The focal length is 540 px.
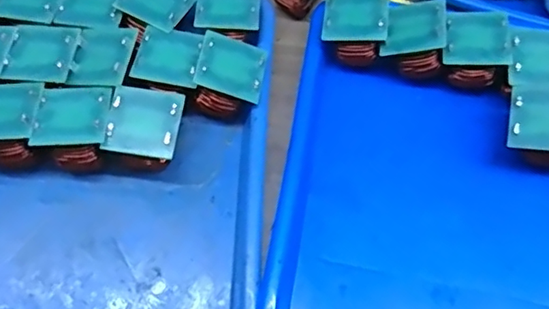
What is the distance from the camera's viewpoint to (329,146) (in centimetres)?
39.9

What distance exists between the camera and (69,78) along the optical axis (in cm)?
36.7

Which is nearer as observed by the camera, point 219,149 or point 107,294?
point 107,294

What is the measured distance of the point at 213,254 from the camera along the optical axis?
36.1cm

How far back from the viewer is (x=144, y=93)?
14.08 inches

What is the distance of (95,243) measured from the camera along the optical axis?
0.362 m

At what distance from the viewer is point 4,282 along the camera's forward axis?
1.151 feet

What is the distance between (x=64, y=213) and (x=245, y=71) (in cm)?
15.7

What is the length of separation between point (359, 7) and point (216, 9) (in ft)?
0.354

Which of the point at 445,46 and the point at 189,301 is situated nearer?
the point at 189,301

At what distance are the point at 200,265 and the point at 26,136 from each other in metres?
0.139

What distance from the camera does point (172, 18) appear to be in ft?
1.268

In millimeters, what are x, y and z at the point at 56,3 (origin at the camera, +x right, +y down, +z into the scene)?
(-160, -110, 387)

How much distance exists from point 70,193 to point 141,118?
7.8 cm

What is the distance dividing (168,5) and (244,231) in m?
0.173

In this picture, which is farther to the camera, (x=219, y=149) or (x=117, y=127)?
(x=219, y=149)

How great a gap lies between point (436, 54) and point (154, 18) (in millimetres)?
208

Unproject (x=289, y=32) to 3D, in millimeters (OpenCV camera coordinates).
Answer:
(13, -103, 450)

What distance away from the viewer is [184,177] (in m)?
0.383

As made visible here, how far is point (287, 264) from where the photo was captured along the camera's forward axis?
34.4cm

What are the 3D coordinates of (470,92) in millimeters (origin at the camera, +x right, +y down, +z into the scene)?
(151, -48, 416)
